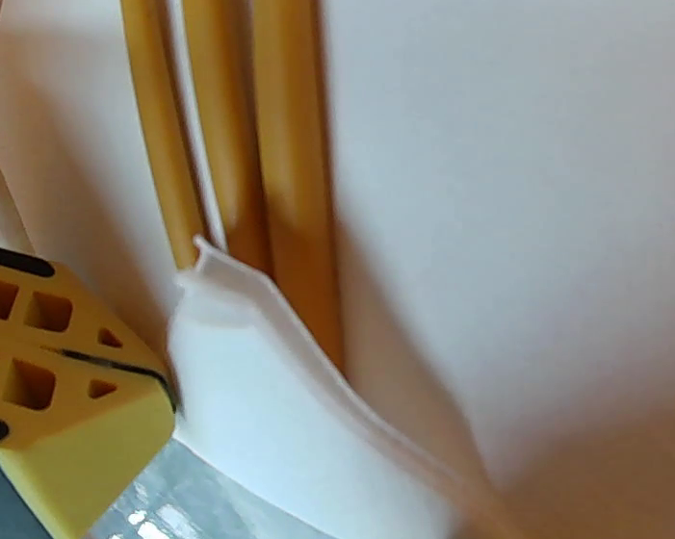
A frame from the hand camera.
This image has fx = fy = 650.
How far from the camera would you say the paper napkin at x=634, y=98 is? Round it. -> Approx. 2in
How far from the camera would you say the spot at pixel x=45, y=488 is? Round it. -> Approx. 4in
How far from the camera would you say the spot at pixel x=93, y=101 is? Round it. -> Approx. 5in
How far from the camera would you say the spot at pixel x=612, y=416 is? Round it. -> Approx. 3in
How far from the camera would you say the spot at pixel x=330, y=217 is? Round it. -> Approx. 4in
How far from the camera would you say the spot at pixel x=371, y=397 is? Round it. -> Approx. 4in
